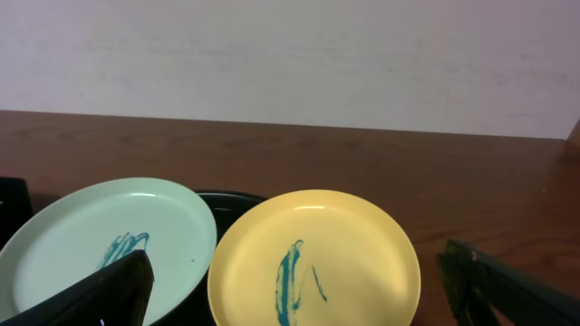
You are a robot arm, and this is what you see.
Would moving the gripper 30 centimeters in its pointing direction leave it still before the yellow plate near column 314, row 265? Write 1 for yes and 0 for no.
0
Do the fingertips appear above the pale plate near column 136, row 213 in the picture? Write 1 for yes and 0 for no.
0
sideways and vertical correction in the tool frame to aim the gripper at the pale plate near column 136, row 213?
left by 16.9 centimeters / down by 11.6 centimeters
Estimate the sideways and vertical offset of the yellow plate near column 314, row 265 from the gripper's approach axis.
right by 2.5 centimeters / down by 13.3 centimeters
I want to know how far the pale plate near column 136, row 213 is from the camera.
32.5 centimeters
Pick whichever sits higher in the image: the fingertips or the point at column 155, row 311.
the fingertips
